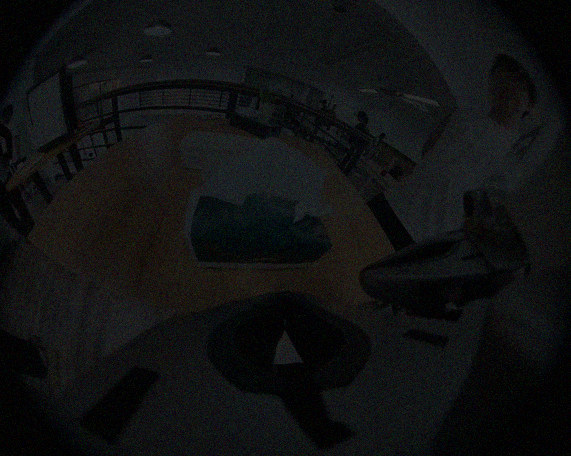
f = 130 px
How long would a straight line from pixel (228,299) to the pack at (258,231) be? 10.0 centimeters.
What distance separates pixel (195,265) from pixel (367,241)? 37.8 centimeters.
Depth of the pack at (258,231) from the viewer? 12.6 centimeters.
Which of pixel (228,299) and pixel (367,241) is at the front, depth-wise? Pixel (228,299).
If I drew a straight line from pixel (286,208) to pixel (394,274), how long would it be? 11.0 centimeters.
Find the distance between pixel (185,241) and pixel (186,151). 21.5 centimeters.
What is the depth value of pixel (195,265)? 15.9 centimeters.
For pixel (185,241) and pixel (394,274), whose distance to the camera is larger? Pixel (185,241).
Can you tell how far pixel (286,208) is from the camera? 13.1 centimeters.
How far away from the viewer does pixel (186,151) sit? 23.9 centimeters.
